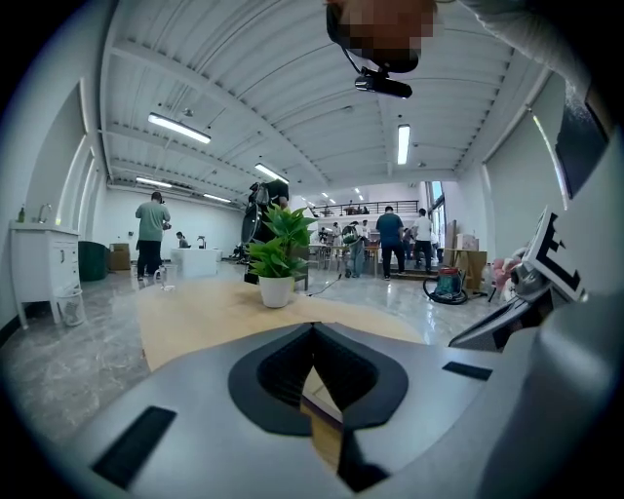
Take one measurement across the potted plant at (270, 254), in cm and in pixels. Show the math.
Real size ~ 17.8 cm
Edges: (249, 251), (305, 261)
Size in the image = sqrt((305 - 249)**2 + (261 - 251)**2) = 57 px
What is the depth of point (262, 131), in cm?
211.2
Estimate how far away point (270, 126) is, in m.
2.058
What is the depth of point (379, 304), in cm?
172.0
